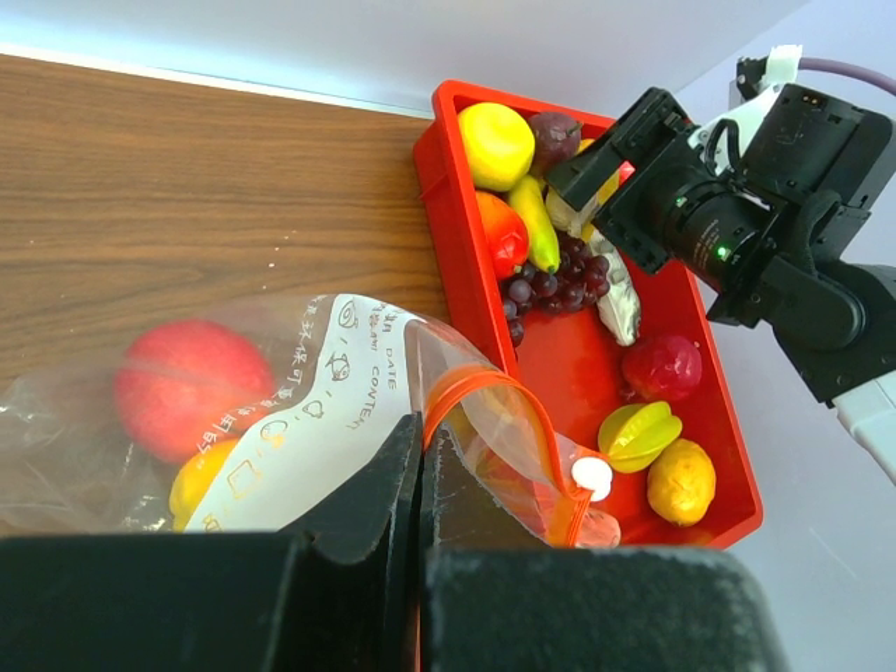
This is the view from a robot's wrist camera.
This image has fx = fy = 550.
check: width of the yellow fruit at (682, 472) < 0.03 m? no
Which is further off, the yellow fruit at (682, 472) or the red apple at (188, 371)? The yellow fruit, by depth.
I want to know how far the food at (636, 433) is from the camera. Approximately 50.9 cm.
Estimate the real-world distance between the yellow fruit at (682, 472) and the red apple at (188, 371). Close to 44.5 cm.
